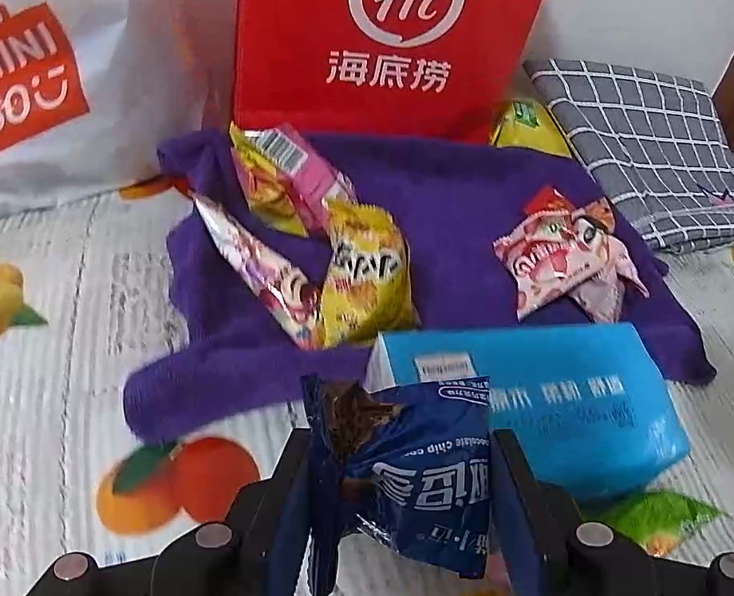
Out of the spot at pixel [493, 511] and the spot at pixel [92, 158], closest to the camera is the spot at pixel [493, 511].
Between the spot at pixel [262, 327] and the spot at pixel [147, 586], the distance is 197 mm.
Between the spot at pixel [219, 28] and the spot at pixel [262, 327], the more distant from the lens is the spot at pixel [219, 28].
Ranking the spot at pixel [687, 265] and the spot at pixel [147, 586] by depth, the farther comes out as the spot at pixel [687, 265].
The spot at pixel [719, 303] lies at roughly 390 mm from the camera.
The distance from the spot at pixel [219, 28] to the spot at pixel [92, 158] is 177 mm.
